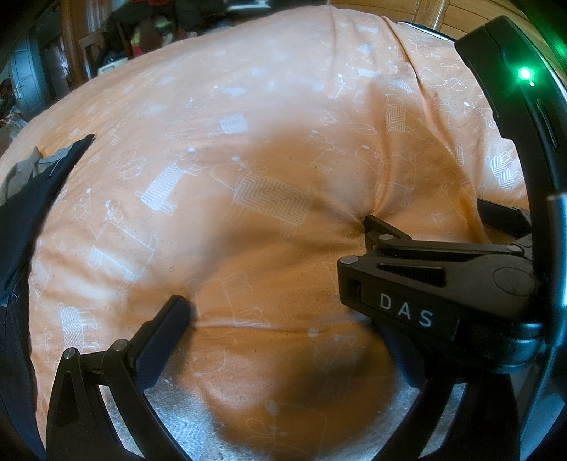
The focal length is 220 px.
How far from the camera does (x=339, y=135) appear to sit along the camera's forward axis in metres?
0.133

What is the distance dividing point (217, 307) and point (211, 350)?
0.065 feet

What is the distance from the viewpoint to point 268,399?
68 millimetres

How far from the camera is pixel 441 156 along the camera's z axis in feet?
0.359

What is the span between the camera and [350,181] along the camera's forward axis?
0.363ft

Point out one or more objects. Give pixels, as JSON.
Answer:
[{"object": "dark garment", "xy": [25, 227]}]

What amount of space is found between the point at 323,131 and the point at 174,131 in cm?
11.1

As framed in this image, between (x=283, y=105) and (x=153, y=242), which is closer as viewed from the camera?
(x=153, y=242)

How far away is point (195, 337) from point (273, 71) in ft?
0.799

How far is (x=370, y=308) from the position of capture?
63 mm

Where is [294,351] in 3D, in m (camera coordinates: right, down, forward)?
(0.005, 0.048, 0.077)

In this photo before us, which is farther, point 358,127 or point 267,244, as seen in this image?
point 358,127

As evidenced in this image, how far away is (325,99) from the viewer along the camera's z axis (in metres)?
0.162

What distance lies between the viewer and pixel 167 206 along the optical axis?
0.104 metres

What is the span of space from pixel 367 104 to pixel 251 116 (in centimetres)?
10.1

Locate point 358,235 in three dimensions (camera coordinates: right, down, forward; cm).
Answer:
(3.7, 0.3, 10.0)

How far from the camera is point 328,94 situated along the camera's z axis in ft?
0.547

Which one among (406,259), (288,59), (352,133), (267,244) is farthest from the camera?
(288,59)
